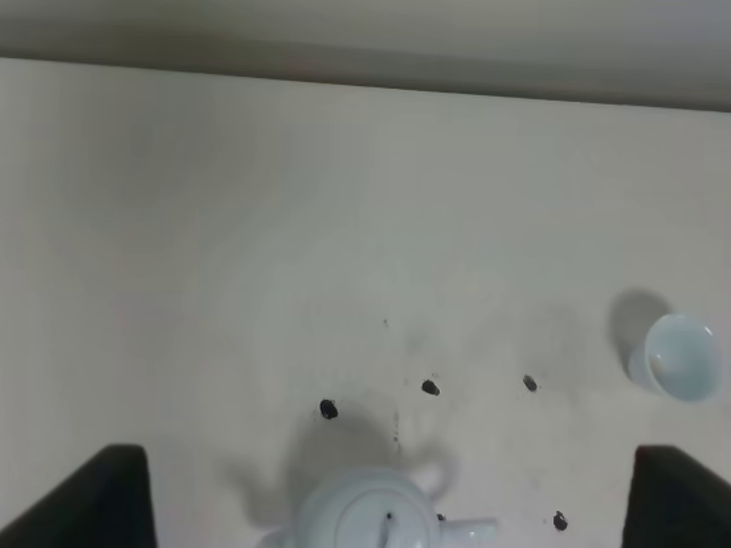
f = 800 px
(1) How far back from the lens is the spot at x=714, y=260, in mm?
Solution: approx. 580 millimeters
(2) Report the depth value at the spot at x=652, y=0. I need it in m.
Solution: approx. 0.548 meters
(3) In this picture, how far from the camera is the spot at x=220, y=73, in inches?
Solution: approx. 22.8 inches
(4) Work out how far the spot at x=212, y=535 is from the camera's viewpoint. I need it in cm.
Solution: approx. 42.5 centimeters
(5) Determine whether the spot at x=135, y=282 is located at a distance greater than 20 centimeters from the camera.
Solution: yes
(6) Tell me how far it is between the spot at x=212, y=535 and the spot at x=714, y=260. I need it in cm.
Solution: approx. 39.4 centimeters
